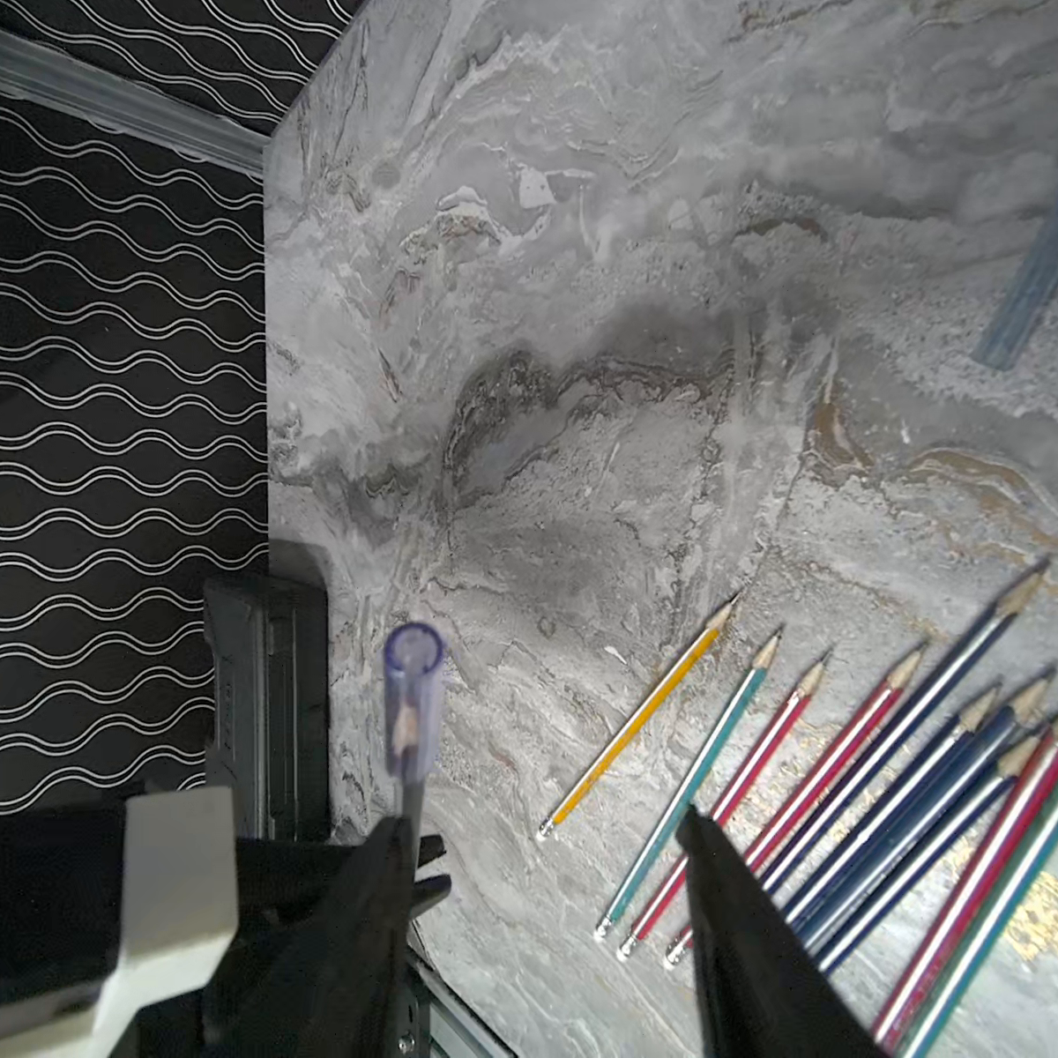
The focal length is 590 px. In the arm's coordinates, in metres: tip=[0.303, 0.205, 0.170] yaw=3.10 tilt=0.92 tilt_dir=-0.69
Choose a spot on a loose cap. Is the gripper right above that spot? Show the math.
Loose cap: pixel (1040, 270)
Going straight down, the gripper lands at: (891, 689)
Offset right in the picture ~ 0.043 m
Offset up in the picture ~ 0.124 m
Picture right, in the arm's axes = (cos(yaw), sin(yaw)) = (cos(3.10), sin(3.10)) = (-0.999, 0.042)
Picture up, in the arm's axes = (-sin(yaw), cos(yaw)) = (-0.042, -0.999)
Move = offset right * picture right + offset up * picture up = 0.043 * (-0.999, 0.042) + 0.124 * (-0.042, -0.999) = (-0.048, -0.122) m
Goal = tip + move = (0.303, 0.205) + (-0.048, -0.122) = (0.255, 0.083) m
Distance to move = sqrt((-0.048)**2 + (-0.122)**2) = 0.131 m
Lined up (within 0.02 m)? 0.131 >= 0.02, so no
